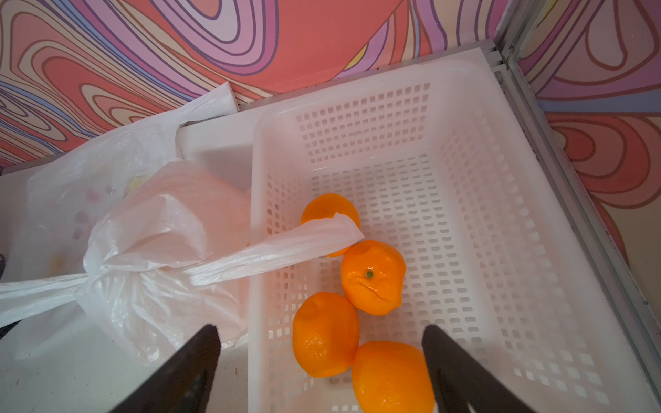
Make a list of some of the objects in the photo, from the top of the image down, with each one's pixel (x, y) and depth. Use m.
- white plastic basket: [436, 166], 0.327 m
- white plastic bag: [66, 198], 0.485 m
- orange fruit: [326, 205], 0.286 m
- white plastic bag: [159, 267], 0.191 m
- orange fruit: [373, 272], 0.247 m
- orange fruit: [325, 336], 0.220 m
- orange fruit: [387, 377], 0.201 m

